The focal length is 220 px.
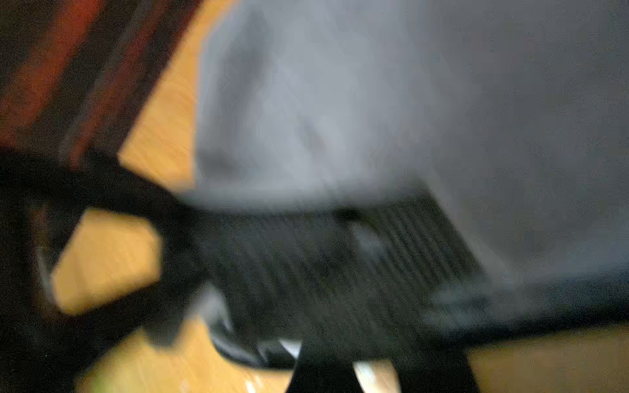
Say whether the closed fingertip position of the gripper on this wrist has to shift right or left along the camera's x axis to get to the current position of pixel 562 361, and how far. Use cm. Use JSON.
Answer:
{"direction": "right", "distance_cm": 10.2}

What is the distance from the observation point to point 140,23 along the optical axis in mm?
347

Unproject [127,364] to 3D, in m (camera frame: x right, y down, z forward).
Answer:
(-0.177, 0.150, 0.209)

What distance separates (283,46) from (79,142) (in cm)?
40.7

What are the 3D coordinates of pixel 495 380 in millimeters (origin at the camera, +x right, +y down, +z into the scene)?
(81, 76, 97)

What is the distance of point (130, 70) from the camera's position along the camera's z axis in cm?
35.9

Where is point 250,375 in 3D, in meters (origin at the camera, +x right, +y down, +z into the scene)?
(-0.043, 0.115, 0.151)

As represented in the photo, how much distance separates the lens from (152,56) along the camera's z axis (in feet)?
1.212

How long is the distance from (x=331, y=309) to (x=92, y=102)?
0.472m

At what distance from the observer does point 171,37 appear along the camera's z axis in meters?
0.373

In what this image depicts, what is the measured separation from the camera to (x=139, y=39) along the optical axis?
0.354m

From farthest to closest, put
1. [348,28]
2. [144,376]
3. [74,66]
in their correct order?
[74,66] → [144,376] → [348,28]

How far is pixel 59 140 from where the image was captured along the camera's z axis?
335 millimetres

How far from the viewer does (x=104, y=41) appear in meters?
0.330

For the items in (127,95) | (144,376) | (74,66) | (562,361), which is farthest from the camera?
(127,95)

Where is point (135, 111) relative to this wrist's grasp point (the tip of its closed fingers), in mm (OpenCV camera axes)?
(-308, -187, 283)

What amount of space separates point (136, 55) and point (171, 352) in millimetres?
414

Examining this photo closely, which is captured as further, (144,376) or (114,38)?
(114,38)

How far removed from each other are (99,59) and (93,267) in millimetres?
287

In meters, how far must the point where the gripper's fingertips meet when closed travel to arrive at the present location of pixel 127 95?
0.462

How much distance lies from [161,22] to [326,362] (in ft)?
1.642

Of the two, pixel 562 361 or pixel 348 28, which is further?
pixel 348 28

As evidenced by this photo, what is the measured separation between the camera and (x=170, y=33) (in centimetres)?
37.2

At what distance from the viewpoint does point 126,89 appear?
0.363 metres

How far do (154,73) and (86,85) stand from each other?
0.093 m

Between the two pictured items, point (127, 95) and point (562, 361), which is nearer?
point (562, 361)

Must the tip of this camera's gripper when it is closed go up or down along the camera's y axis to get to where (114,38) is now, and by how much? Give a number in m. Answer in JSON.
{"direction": "up", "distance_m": 0.275}
